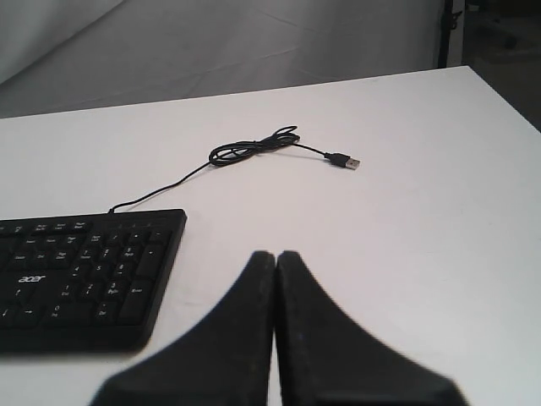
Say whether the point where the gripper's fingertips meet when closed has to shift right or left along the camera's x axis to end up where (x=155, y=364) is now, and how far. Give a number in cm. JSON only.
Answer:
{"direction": "left", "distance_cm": 1.8}

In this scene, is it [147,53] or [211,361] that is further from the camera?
[147,53]

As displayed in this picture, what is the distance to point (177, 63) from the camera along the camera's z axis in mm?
1072

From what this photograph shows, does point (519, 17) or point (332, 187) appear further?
point (519, 17)

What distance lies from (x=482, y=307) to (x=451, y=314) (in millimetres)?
23

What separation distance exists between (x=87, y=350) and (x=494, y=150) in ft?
1.438

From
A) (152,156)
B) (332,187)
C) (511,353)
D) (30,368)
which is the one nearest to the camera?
(511,353)

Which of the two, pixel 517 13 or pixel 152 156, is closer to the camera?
pixel 152 156

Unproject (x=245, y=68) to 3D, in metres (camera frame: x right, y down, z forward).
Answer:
(-0.063, -0.308, 1.088)

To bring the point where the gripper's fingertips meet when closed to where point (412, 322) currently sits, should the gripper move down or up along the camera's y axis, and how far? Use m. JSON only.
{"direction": "down", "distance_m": 0.063}

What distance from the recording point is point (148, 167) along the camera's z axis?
51.6cm

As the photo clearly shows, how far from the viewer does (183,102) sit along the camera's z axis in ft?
2.211

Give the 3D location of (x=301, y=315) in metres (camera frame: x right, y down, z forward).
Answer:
(0.006, 0.025, 0.080)

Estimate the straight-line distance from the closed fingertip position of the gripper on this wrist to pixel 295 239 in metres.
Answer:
0.262

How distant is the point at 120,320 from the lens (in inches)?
11.90

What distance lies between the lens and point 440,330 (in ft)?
0.952

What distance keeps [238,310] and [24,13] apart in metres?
1.127

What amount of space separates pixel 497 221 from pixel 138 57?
94.0 cm

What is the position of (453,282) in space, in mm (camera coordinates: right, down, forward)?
(140, 74, 321)

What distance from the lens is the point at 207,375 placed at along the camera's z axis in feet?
0.183

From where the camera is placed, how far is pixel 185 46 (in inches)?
41.36

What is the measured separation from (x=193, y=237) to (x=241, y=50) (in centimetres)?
77.1

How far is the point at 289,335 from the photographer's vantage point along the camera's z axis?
0.251ft

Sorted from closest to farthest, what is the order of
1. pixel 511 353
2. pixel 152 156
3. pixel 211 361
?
pixel 211 361
pixel 511 353
pixel 152 156

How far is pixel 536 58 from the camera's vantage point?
8.081ft

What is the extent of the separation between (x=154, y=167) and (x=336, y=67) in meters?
0.725

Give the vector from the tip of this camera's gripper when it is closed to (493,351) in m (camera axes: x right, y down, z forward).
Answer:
(0.144, 0.074, 0.153)
